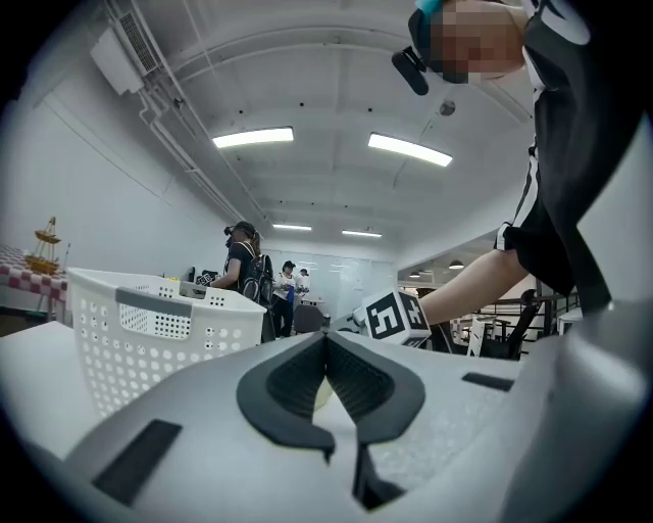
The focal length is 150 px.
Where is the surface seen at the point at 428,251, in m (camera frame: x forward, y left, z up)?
(3.871, -2.818, 0.188)

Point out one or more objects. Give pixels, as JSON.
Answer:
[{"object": "basket", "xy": [154, 338]}]

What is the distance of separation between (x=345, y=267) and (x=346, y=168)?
3.186 m

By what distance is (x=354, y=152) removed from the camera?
2.663m

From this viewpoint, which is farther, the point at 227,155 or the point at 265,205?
the point at 265,205

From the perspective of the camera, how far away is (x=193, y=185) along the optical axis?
2464 millimetres

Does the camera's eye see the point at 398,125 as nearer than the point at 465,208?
Yes

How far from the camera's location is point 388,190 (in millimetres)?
3653

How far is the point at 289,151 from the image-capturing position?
2.730 metres

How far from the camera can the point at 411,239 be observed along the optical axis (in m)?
4.784

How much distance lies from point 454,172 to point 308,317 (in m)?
4.094

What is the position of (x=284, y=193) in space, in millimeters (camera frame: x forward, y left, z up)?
(4213, 1261, 1898)

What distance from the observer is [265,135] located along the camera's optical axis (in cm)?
154.9

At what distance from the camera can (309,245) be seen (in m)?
5.411

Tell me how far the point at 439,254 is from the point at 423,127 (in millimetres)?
2952

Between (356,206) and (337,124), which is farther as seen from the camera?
(356,206)

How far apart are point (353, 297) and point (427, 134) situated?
473.0 centimetres

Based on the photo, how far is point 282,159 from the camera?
9.670 feet
